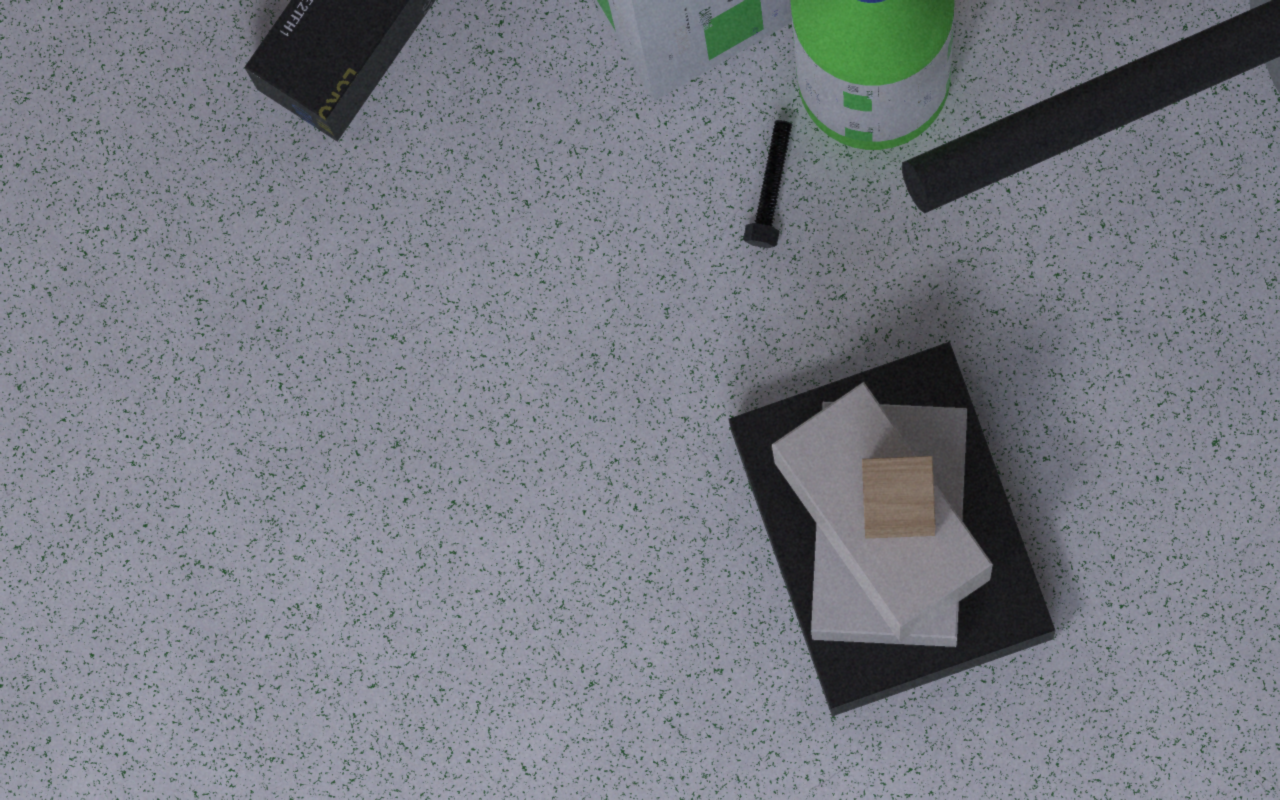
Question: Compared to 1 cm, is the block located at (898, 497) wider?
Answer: Yes.

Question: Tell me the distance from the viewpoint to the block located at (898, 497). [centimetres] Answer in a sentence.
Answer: The picture puts the block located at (898, 497) at a depth of 160 cm.

